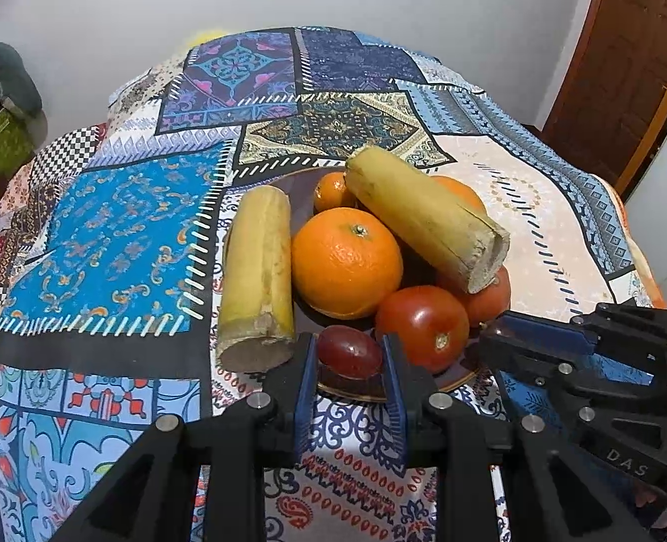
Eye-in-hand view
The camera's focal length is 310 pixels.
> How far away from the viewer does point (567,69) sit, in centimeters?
The depth is 124.7cm.
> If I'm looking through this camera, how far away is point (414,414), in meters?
About 0.074m.
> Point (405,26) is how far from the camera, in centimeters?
It's about 108.2cm away.
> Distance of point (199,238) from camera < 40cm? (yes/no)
yes
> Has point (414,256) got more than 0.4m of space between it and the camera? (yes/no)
no
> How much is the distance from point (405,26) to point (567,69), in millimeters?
It comes to 1236mm.
